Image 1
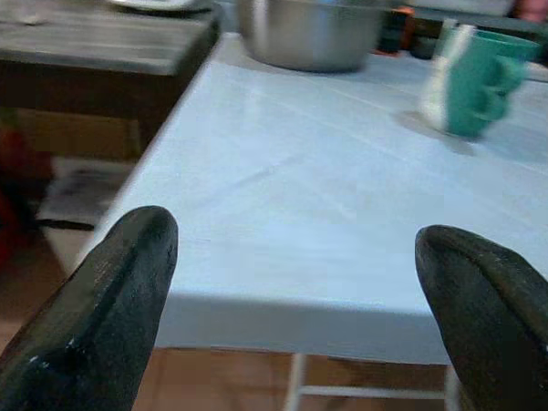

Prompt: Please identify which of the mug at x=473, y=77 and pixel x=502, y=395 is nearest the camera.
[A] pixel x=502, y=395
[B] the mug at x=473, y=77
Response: [A] pixel x=502, y=395

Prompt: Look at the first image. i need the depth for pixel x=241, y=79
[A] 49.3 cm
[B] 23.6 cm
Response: [A] 49.3 cm

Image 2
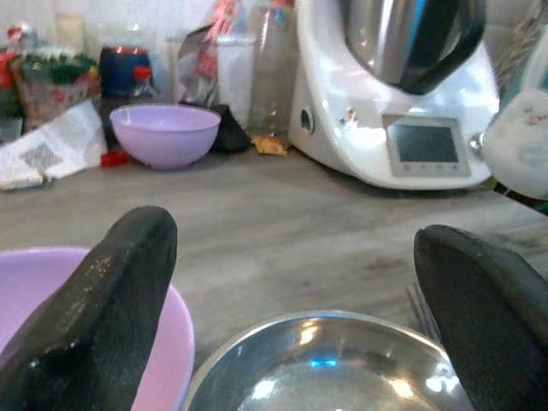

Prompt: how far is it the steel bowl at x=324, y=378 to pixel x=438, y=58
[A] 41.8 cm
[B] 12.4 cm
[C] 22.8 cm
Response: [A] 41.8 cm

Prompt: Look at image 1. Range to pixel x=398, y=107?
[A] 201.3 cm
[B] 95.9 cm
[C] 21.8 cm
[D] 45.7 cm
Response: [D] 45.7 cm

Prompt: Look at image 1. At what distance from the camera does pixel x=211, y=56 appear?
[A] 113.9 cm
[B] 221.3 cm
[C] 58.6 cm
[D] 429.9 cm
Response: [C] 58.6 cm

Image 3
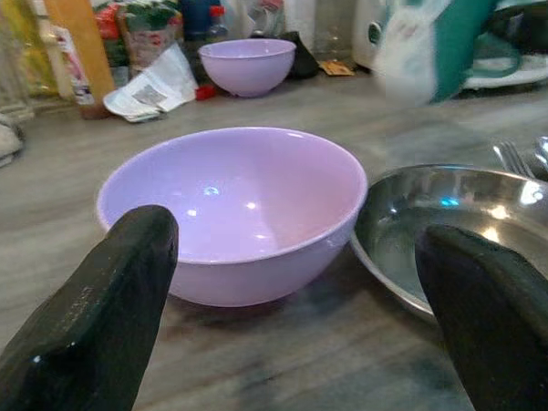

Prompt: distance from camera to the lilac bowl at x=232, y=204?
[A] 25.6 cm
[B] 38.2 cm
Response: [A] 25.6 cm

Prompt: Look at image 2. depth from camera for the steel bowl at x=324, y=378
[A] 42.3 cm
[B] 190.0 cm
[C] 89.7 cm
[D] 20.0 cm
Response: [D] 20.0 cm

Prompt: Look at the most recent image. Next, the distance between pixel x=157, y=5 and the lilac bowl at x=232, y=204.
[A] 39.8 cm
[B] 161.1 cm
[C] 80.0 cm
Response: [A] 39.8 cm

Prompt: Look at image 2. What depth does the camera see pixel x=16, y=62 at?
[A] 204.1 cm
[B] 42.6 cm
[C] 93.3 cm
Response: [B] 42.6 cm

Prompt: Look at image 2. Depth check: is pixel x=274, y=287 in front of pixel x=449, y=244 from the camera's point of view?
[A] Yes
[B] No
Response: [B] No

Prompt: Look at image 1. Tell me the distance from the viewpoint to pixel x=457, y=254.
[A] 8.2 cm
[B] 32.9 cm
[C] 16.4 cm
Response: [A] 8.2 cm

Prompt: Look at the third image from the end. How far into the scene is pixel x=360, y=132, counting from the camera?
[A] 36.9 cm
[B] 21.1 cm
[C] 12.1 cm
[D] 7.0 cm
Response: [A] 36.9 cm

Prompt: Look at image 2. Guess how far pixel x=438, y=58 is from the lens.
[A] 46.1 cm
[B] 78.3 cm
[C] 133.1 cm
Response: [A] 46.1 cm

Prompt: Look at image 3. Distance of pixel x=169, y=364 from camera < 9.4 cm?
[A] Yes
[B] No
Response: [B] No

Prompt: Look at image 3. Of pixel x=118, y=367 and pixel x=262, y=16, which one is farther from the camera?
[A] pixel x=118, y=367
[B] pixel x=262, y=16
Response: [B] pixel x=262, y=16

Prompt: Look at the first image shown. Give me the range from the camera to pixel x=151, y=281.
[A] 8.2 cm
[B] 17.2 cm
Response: [A] 8.2 cm

